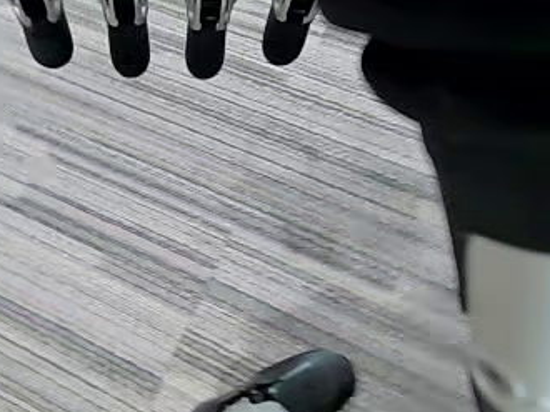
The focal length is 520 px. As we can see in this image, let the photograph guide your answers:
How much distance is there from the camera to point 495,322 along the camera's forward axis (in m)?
0.123

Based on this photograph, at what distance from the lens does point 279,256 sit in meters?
0.635

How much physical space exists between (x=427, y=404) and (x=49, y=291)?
438 millimetres

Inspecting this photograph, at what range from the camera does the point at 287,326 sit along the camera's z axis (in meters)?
0.606

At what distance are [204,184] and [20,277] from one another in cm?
25.0

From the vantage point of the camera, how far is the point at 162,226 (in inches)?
24.90

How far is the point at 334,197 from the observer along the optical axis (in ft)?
2.204

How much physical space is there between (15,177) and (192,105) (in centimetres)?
25.2

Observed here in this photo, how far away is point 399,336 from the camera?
0.617m

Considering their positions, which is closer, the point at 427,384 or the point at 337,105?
the point at 427,384

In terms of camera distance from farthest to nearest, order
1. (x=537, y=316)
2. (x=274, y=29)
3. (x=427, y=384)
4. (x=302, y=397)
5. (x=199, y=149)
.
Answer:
(x=199, y=149), (x=427, y=384), (x=302, y=397), (x=274, y=29), (x=537, y=316)

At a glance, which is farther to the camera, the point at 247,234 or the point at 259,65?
the point at 259,65

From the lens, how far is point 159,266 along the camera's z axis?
2.015 ft

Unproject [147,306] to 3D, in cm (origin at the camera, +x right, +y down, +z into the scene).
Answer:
(-14.9, 11.6, 59.5)

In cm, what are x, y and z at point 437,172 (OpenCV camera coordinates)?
(2.2, -0.5, 7.6)

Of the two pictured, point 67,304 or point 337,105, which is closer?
point 67,304

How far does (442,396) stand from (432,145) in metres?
0.590

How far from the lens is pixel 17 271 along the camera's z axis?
1.944 ft

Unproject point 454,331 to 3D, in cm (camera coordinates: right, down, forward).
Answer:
(19.6, 13.9, 62.7)

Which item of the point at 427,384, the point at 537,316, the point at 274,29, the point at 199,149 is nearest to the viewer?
the point at 537,316

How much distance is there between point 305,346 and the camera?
601mm

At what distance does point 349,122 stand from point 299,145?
0.077 m

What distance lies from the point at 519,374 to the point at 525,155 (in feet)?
0.279
